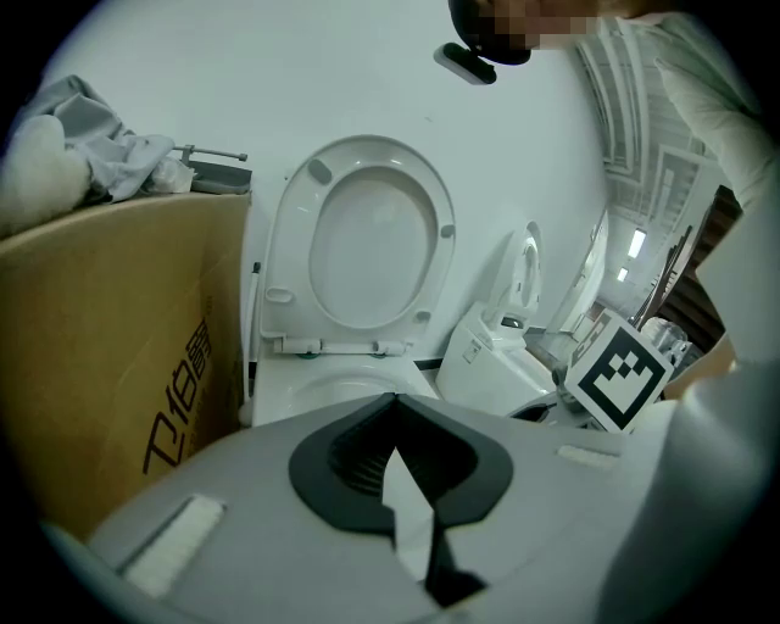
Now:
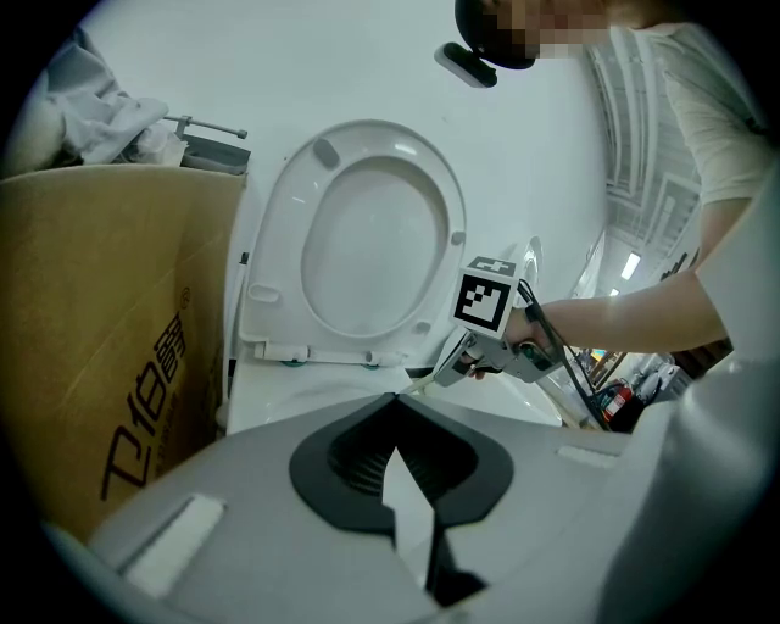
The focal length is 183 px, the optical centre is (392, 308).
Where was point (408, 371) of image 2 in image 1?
[417, 362]
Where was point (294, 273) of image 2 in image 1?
[303, 276]
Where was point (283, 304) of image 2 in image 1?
[296, 303]
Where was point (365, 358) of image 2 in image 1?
[372, 348]
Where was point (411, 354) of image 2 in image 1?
[415, 342]
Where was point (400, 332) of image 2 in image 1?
[402, 321]
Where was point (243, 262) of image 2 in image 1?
[255, 271]
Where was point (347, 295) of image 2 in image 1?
[351, 292]
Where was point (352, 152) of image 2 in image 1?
[346, 166]
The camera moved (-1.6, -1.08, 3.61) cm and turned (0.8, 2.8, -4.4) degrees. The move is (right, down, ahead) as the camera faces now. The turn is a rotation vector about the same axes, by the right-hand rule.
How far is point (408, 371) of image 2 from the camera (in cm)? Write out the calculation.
Match in image 1: (417, 362)
Lens distortion: small
With the camera's turn undone = (417, 362) rotated by (-0.8, -2.8, 4.4) degrees = (404, 366)
Shift in y = 366 − 371 = -5 px, too small to triangulate
Depth by eye ≈ 94.9 cm
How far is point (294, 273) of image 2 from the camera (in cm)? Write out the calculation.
Match in image 1: (303, 276)
Lens distortion: too large to triangulate
Depth by eye ≈ 22.5 cm
